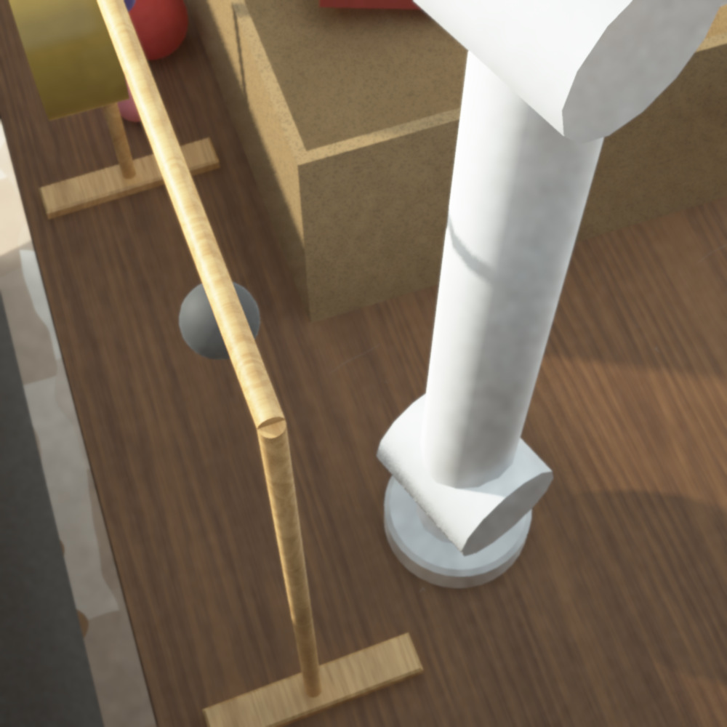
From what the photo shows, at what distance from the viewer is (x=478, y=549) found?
90.4 centimetres

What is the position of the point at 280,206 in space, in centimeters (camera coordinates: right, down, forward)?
(-6.8, -12.9, 104.0)

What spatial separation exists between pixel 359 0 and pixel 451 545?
0.543 metres

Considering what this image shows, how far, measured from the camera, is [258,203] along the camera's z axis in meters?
1.139

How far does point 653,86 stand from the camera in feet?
1.681

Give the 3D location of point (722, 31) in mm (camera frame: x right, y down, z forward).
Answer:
(298, -275, 1053)

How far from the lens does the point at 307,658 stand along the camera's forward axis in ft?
2.705

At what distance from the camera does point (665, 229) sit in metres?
1.123

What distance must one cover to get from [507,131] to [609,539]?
0.524 meters

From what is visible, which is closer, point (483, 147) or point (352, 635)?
point (483, 147)

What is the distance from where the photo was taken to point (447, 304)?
0.685 m

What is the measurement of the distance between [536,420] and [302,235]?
246 millimetres

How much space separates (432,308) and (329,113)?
0.228 meters

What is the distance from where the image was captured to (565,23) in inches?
17.98

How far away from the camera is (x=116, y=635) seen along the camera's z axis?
1707 mm

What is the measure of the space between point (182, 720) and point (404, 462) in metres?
0.252

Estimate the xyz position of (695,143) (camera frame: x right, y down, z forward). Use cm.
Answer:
(27.3, -18.1, 104.3)

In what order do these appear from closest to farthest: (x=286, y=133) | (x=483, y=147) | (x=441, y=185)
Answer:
1. (x=483, y=147)
2. (x=286, y=133)
3. (x=441, y=185)

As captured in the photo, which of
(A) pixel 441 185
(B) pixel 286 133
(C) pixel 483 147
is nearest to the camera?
(C) pixel 483 147

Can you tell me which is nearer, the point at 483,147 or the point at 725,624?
the point at 483,147

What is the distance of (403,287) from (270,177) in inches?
5.78

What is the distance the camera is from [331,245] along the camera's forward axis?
98.7cm
